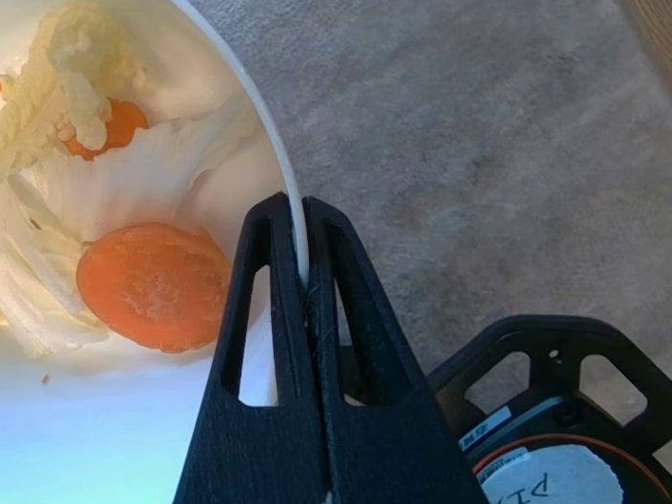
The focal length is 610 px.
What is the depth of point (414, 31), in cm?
70.3
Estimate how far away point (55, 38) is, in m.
0.147
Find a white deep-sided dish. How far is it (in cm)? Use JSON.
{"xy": [61, 452], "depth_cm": 15.3}
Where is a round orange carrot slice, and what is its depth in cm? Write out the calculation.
Location: (133, 276)
Edge pixels: (139, 343), (163, 224)
Apparent size = sqrt((163 - 139)**2 + (343 - 224)**2) = 121 px
True size ~ 3.2 cm
Depth = focal length * true size / apparent size = 610 * 3.2 / 121 = 16.1 cm
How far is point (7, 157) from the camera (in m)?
0.162
